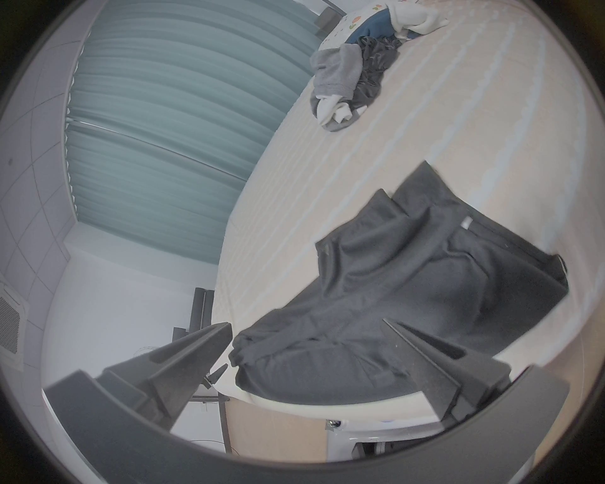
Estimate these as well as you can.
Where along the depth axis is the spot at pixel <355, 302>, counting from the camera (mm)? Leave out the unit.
187

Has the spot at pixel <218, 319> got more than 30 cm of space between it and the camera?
yes

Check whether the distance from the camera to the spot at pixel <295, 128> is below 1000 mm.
yes

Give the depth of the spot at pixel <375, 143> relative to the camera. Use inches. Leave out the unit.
9

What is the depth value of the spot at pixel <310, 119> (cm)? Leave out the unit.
54

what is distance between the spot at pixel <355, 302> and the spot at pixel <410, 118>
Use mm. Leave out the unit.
287

